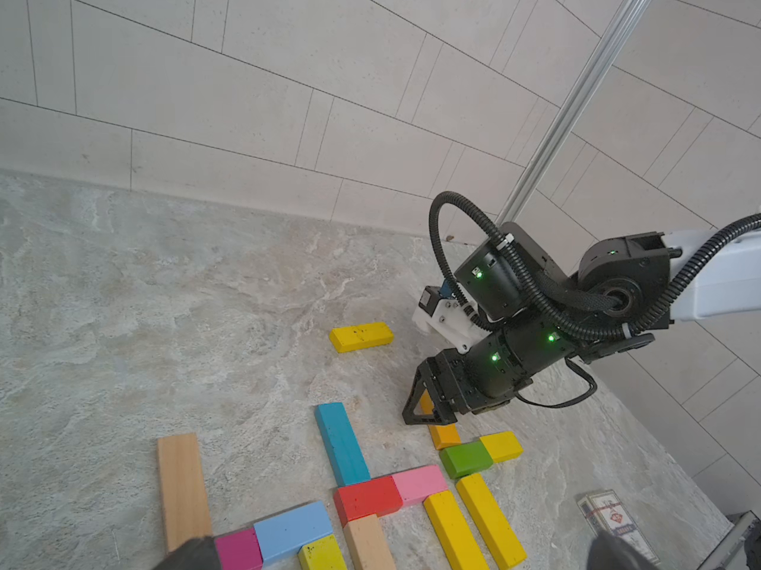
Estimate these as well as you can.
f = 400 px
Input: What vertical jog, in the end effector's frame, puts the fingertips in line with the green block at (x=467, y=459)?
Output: The up/down offset of the green block at (x=467, y=459) from the tool axis, in the gripper's frame, is 24.8 centimeters down.
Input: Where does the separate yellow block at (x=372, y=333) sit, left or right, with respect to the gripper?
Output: Left!
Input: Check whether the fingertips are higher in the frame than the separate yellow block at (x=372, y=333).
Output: No.
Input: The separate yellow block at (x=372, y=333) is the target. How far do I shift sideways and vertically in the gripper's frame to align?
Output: Move 4.6 centimeters to the left and 16.4 centimeters down.
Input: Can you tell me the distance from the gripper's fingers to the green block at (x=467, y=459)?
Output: Looks like 38.1 centimeters.
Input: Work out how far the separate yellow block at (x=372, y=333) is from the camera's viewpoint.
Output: That's 53.8 centimeters.
